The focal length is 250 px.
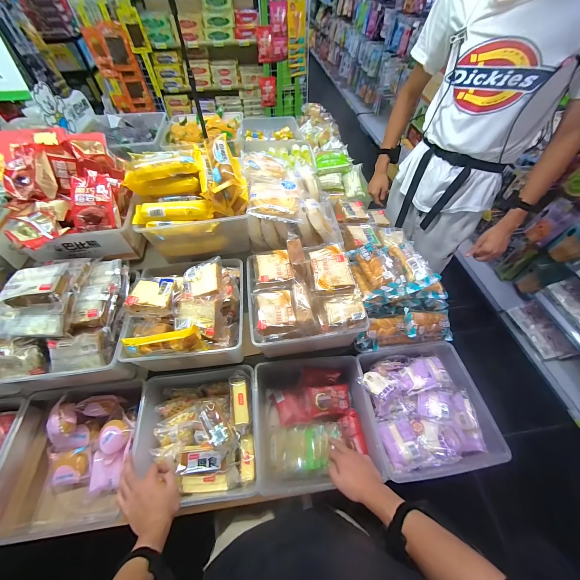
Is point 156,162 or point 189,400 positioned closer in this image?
point 156,162

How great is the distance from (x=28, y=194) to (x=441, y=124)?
121.4 cm

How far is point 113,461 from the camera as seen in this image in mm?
671

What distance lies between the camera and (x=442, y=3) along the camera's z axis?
727 millimetres

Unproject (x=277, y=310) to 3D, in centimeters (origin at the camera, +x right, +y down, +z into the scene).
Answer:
(-3.2, 5.2, 63.0)

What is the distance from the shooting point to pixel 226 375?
746 mm

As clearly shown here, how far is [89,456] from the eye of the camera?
69.9cm

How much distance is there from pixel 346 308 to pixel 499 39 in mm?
812

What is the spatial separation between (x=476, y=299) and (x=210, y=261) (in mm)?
2033

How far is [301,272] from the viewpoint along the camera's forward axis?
26.83 inches

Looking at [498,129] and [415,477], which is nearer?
[415,477]

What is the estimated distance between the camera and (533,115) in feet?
2.362

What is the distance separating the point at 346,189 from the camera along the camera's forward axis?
3.863 feet

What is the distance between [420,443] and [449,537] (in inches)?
10.35

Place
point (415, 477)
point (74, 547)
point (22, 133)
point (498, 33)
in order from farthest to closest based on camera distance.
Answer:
point (74, 547) → point (22, 133) → point (498, 33) → point (415, 477)

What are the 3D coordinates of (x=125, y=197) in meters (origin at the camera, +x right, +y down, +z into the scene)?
(-0.477, -0.270, 0.735)

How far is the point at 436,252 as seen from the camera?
1.075 meters

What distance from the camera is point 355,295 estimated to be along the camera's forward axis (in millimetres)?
659

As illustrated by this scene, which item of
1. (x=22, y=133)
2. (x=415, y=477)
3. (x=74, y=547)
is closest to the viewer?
(x=415, y=477)

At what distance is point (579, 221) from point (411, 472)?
5.255ft

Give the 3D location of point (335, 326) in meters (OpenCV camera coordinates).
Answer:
(0.110, 0.090, 0.619)

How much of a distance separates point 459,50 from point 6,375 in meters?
1.456

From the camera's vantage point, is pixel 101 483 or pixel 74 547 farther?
pixel 74 547
